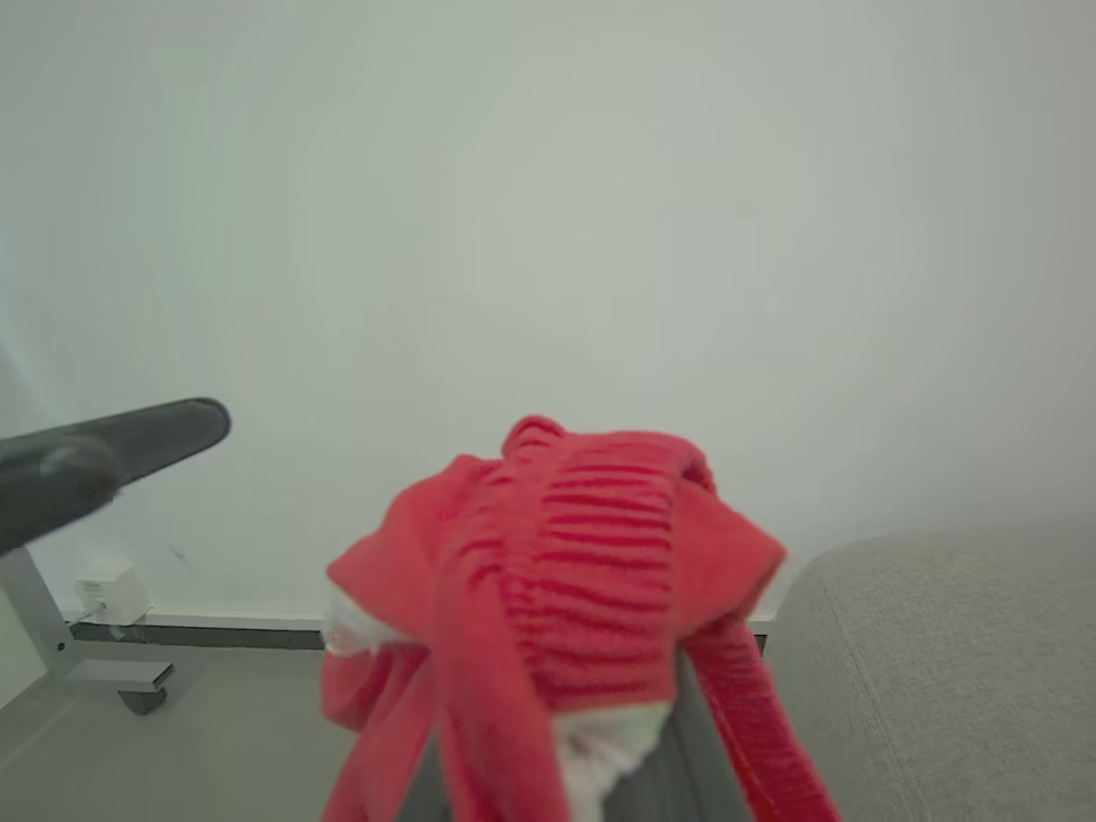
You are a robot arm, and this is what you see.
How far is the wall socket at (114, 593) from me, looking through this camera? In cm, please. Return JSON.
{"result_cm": 88.1}
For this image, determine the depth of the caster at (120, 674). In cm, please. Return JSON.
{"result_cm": 79.5}
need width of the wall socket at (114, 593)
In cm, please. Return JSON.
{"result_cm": 10.2}
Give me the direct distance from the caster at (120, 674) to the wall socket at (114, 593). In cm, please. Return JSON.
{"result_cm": 15.4}
